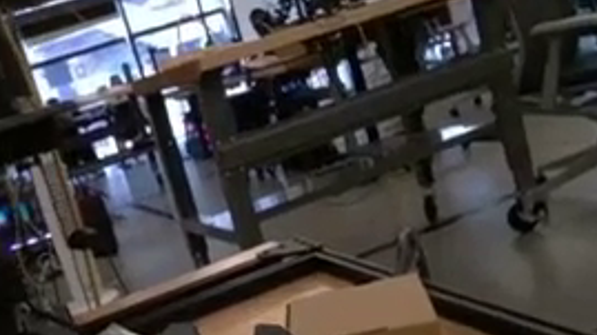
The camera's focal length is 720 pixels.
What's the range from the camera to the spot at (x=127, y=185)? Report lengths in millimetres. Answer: That's 4823mm.
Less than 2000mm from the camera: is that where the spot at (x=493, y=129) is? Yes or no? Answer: no
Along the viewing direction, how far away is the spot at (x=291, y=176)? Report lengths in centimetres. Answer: The depth is 308.6cm.
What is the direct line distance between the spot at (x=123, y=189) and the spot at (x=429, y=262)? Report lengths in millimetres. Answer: It's about 2429mm.
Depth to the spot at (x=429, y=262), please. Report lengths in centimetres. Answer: It's 310.6cm away.
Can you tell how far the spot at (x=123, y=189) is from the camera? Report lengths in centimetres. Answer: Looks like 481.0cm.
